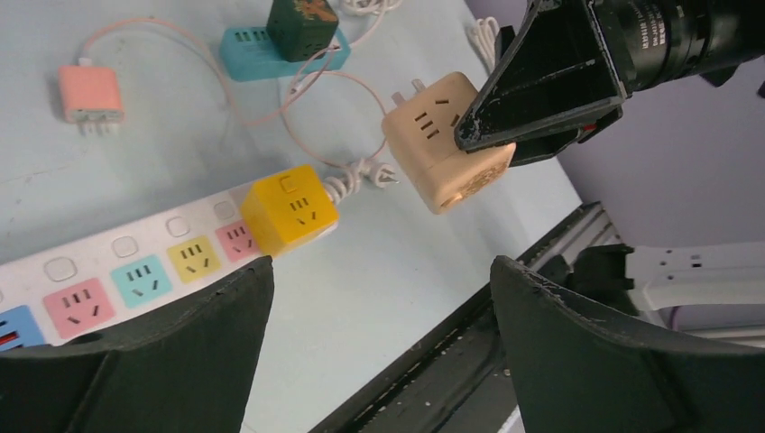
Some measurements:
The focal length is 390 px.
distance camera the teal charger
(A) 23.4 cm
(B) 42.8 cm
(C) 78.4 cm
(B) 42.8 cm

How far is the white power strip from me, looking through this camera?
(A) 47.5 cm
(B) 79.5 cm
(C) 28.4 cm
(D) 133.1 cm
(C) 28.4 cm

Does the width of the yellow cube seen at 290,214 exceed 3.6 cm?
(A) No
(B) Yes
(B) Yes

